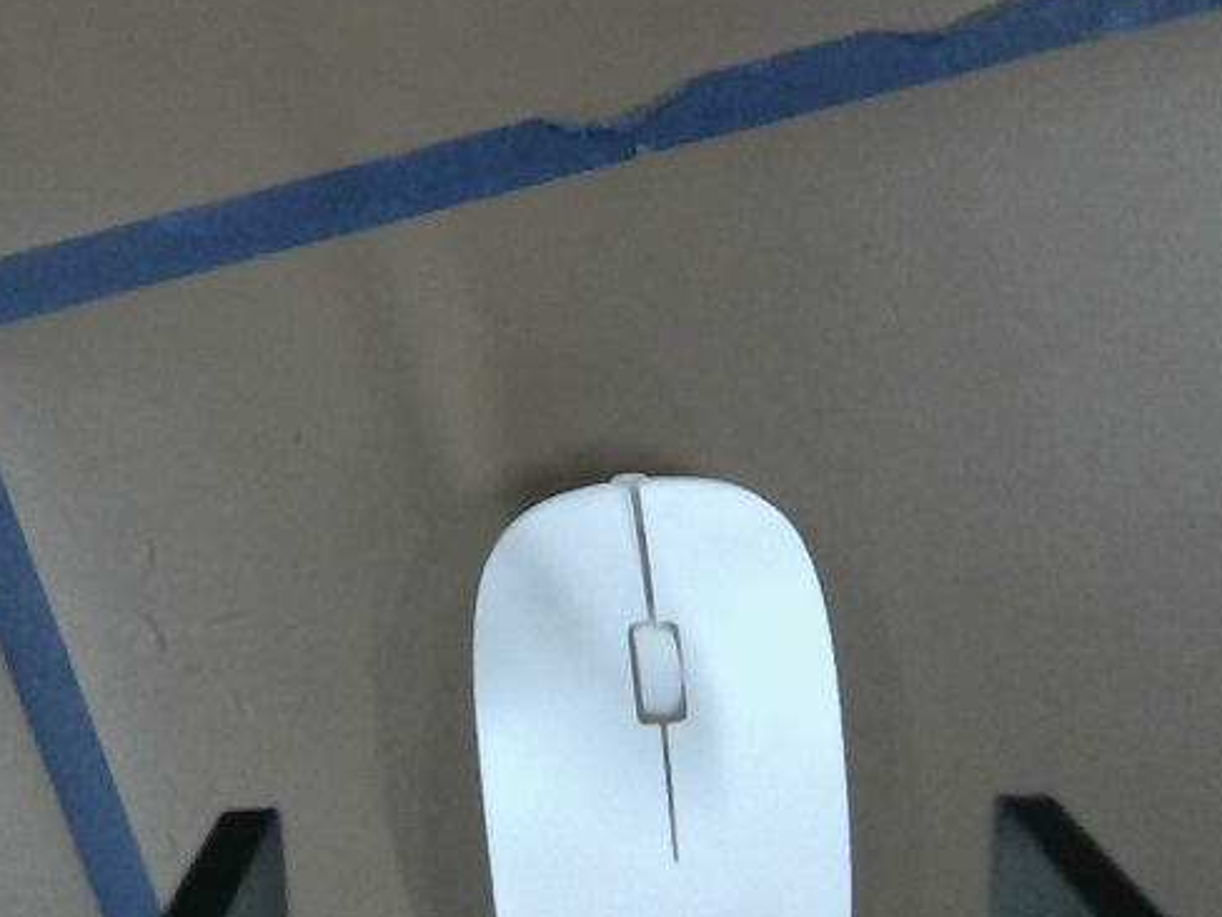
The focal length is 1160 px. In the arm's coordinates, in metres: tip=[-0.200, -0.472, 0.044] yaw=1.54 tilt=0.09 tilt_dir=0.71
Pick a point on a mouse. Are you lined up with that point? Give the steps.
Mouse: at (657, 782)
Where the gripper would land: (610, 750)
Gap right in the image ~ 0.007 m
Gap up in the image ~ -0.006 m
Image right, in the arm's axes = (cos(yaw), sin(yaw)) = (cos(1.54), sin(1.54)) = (0.031, 1.000)
Image up, in the arm's axes = (-sin(yaw), cos(yaw)) = (-1.000, 0.031)
Move = gap right * image right + gap up * image up = 0.007 * (0.031, 1.000) + (-0.006) * (-1.000, 0.031) = (0.006, 0.007) m
New position = tip + move = (-0.200, -0.472) + (0.006, 0.007) = (-0.194, -0.465) m
Distance to move = sqrt(0.006**2 + 0.007**2) = 0.009 m
Lined up (within 0.02 m)? 0.009 < 0.02, so yes
